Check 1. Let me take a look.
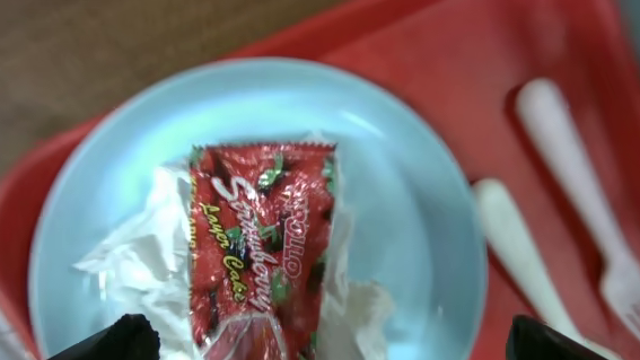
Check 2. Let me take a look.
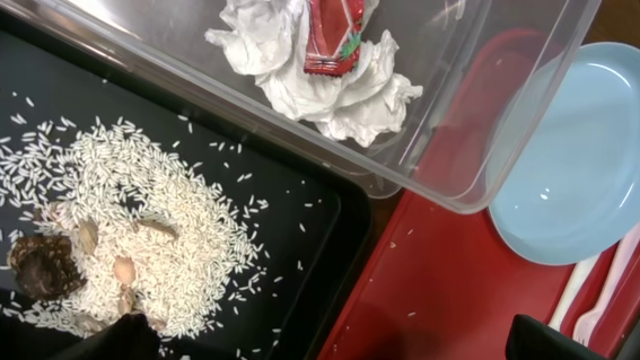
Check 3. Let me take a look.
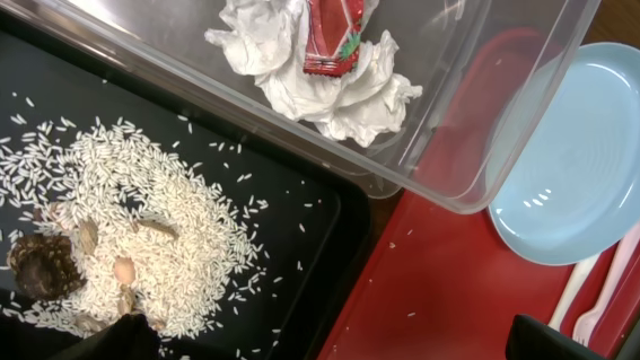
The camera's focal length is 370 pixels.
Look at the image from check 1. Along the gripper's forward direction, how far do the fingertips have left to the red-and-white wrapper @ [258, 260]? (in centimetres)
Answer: Measured along the approach axis, the fingertips are short of the red-and-white wrapper @ [258, 260] by 4.3 cm.
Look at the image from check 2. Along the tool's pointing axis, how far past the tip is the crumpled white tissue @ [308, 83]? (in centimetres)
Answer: Measured along the approach axis, the fingertips are short of the crumpled white tissue @ [308, 83] by 15.7 cm.
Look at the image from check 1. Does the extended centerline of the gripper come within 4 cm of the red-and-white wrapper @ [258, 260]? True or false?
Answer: true
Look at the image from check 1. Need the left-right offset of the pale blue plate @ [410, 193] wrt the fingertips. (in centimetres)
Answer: With respect to the gripper tips, the lateral displacement of the pale blue plate @ [410, 193] is 3.7 cm right.
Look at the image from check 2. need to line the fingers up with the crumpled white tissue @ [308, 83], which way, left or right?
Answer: With the gripper as reference, the crumpled white tissue @ [308, 83] sits to the left.
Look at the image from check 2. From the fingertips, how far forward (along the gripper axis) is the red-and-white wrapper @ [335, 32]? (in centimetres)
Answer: The axial distance from the jaws to the red-and-white wrapper @ [335, 32] is 16.1 cm.
